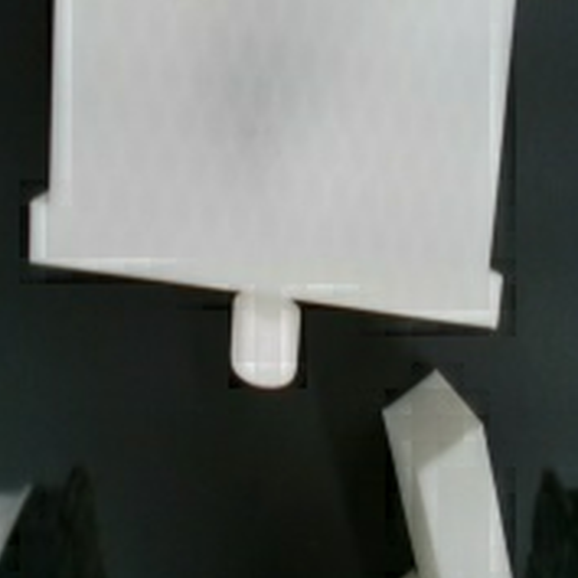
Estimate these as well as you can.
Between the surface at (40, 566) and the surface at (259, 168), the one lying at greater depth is the surface at (259, 168).
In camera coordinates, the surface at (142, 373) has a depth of 165mm.
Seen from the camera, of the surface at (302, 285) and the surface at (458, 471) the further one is the surface at (458, 471).
